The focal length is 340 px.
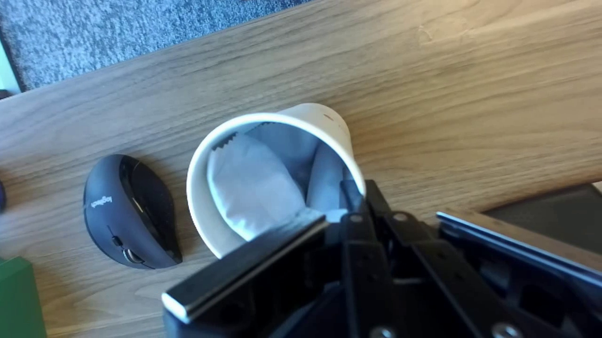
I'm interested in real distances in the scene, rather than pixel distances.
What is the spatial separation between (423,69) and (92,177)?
10.62 inches

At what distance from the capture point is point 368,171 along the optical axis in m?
0.273

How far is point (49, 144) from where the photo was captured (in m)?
0.305

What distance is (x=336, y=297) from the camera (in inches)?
3.57

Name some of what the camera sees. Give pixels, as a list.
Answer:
- cup (329, 123)

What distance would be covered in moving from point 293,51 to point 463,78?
12.6 centimetres

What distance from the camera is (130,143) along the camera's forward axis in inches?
11.60

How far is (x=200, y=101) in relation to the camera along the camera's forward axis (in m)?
0.278

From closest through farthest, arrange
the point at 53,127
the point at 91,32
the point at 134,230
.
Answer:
the point at 134,230
the point at 53,127
the point at 91,32

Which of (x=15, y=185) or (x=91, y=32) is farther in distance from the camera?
(x=91, y=32)

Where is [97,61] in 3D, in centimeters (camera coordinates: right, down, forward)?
(-61.2, -32.5, 104.1)

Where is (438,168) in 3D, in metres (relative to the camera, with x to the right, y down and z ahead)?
(0.106, 0.000, 0.265)

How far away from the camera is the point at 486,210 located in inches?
10.50

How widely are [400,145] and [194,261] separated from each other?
0.678ft

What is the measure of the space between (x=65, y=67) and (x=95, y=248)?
38.71 inches

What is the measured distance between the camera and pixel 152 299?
328 mm

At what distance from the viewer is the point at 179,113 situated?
0.927 feet

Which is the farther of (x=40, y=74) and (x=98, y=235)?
(x=40, y=74)
